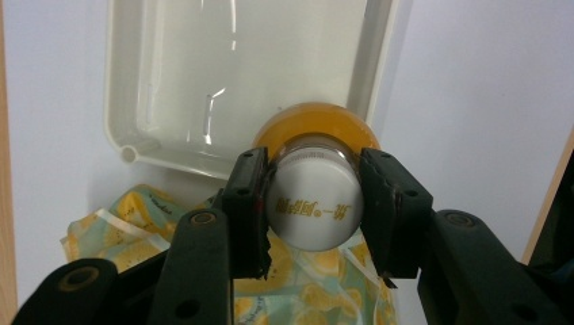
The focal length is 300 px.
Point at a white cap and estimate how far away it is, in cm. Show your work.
Pixel: (313, 209)
Endpoints: (314, 148), (314, 249)
Size in the image = 249 - 148 = 101 px
Physical size ~ 3.2 cm
Depth = focal length * physical size / size in the image = 300 * 3.2 / 101 = 9.5 cm
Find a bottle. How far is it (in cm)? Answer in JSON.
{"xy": [316, 136], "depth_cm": 12.1}
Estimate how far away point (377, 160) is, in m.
0.096
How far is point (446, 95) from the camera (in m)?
0.239
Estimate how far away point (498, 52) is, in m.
0.228
